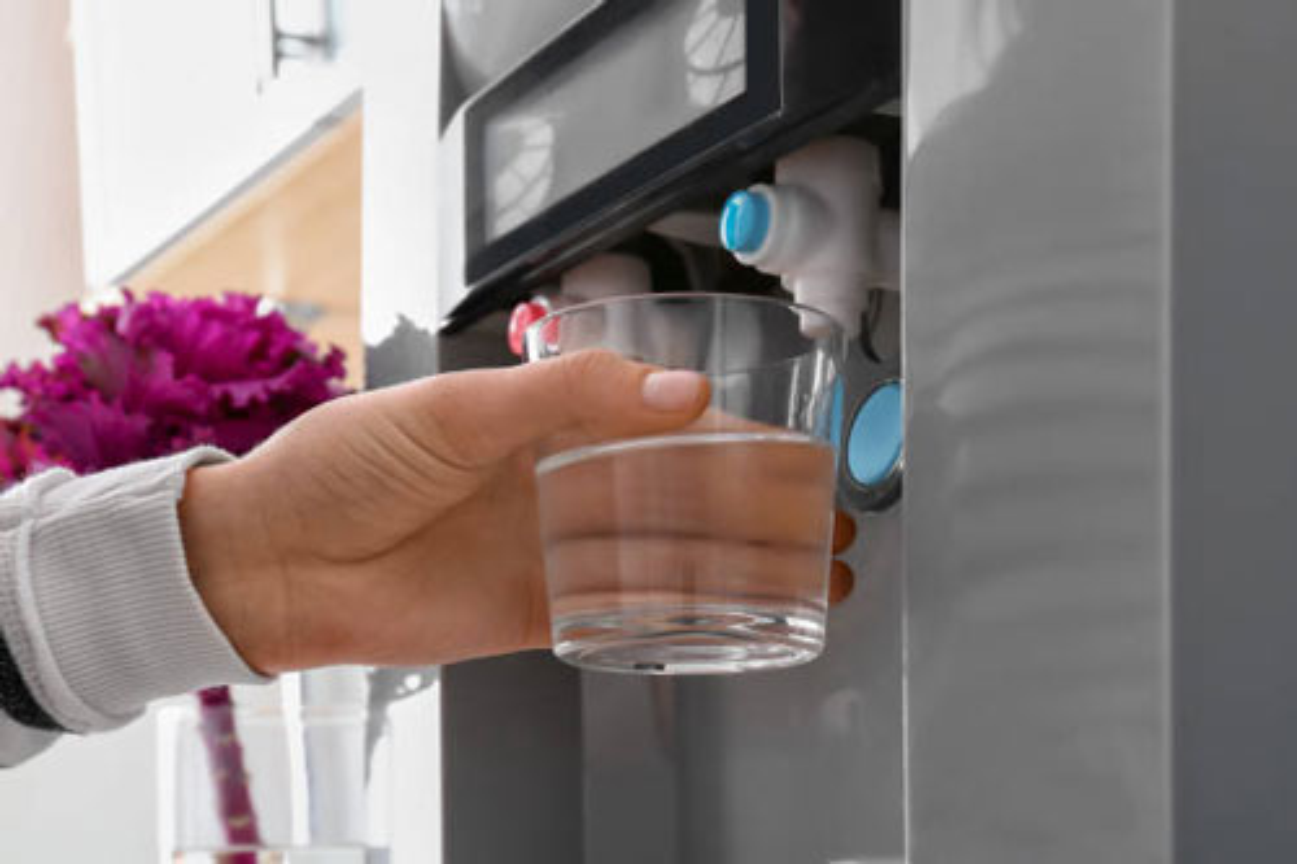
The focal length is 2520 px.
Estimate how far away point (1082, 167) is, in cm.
57.0
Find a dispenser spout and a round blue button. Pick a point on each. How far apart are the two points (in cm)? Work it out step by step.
Dispenser spout: at (821, 227), depth ≈ 71.1 cm
Round blue button: at (875, 437), depth ≈ 73.2 cm
Gap across the image ≈ 6.2 cm
Depth gap = 73.2 − 71.1 = 2.1 cm
Total distance = √(gap across the image² + depth gap²) = √(6.2² + 2.1²) = 6.5 cm
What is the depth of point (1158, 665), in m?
0.546
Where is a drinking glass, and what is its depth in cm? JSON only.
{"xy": [696, 491], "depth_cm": 67.2}
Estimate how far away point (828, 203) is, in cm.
71.1
